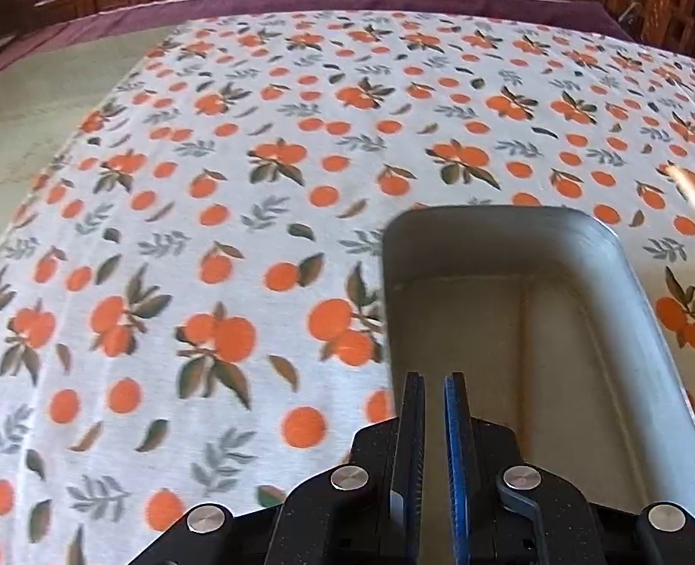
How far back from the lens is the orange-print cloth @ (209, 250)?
about 28.9 cm

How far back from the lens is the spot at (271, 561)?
about 6.2 cm

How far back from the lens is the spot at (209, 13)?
about 94.8 cm

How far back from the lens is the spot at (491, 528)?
about 6.8 cm

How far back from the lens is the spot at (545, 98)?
about 40.5 cm

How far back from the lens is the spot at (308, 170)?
about 33.4 cm

